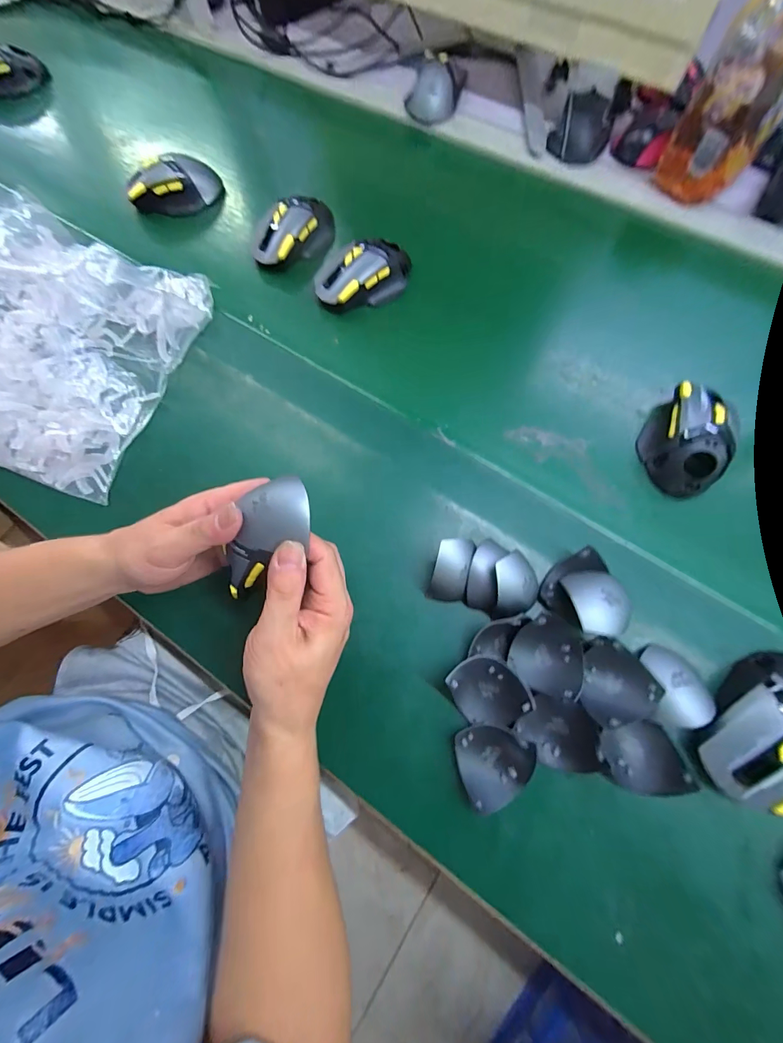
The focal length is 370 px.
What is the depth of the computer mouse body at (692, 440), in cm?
36.0
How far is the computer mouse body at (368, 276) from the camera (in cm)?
42.8
